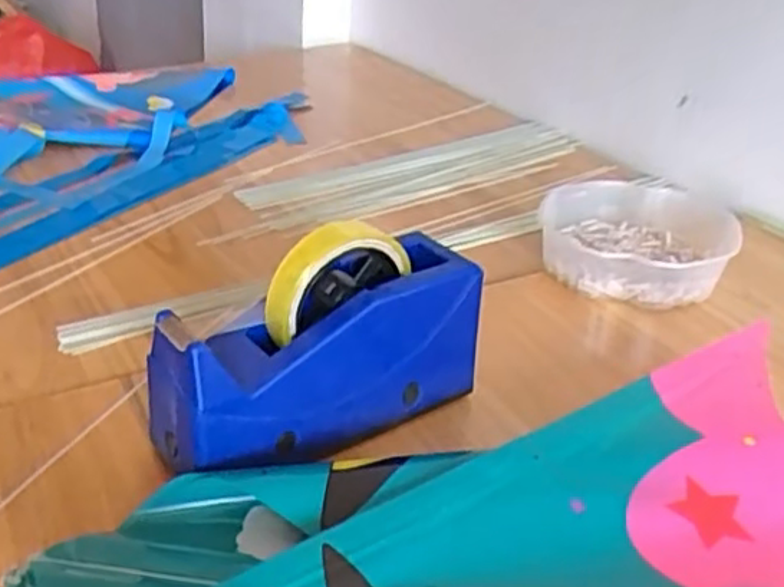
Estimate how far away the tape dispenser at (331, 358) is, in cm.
48.6
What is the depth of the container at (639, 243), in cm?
70.3
